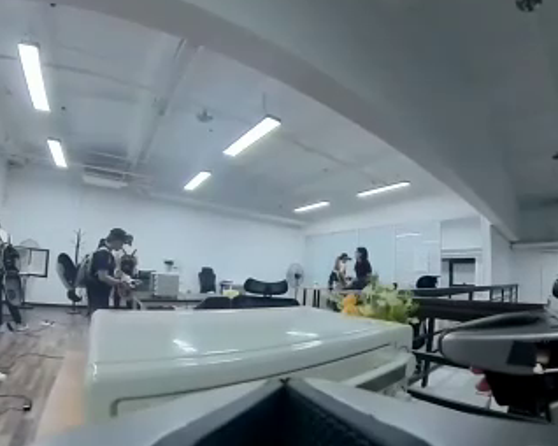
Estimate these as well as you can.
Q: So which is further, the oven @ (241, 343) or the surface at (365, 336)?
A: That's the surface at (365, 336).
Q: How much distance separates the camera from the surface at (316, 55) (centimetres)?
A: Around 131.7 centimetres.
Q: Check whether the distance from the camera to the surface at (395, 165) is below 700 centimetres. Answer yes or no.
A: Yes.
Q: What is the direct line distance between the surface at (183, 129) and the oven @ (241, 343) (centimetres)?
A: 471.6 centimetres
